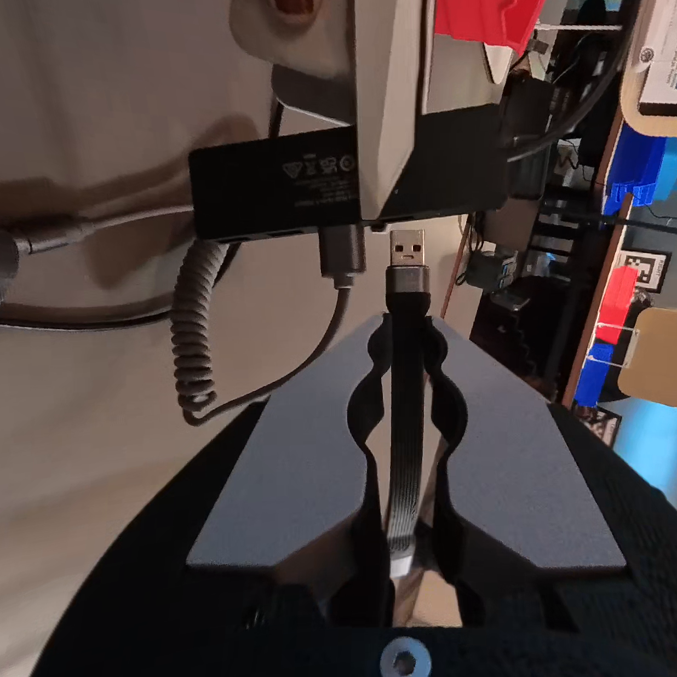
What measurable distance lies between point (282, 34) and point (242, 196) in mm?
50

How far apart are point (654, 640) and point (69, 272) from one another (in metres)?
0.228

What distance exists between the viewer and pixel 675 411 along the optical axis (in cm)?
311.8

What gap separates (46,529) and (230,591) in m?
0.210

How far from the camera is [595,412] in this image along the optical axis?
7.797 feet

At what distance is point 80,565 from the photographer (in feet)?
0.812

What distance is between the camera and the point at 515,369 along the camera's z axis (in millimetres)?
1876

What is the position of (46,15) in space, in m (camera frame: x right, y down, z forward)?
(-0.098, -0.113, 0.181)

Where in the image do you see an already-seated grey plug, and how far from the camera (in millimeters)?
(342, 251), 154 millimeters

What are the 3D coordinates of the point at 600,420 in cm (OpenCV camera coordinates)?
(159.0, 49.7, 238.9)

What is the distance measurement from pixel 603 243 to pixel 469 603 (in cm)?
166.0

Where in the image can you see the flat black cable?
(405, 431)

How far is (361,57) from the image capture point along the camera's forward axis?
13.0 cm

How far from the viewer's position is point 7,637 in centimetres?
22.7

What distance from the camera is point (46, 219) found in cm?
19.3

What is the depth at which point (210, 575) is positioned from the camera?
6.6cm
